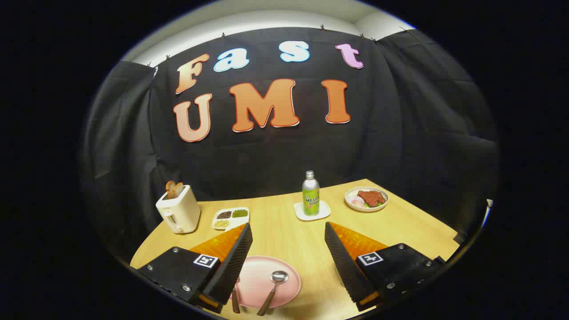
Prompt: Distance of the point at [358, 237] from camera < 7 cm? (yes/no)
Response: No.

Prompt: Estimate how far the divided white dish @ [230, 218] lies from the wooden counter @ [284, 235] in the physical scene.
Response: Approximately 22.4 cm.

Prompt: Please report the distance between the lens and the cream toaster @ [178, 209].
Response: Approximately 37.5 cm.

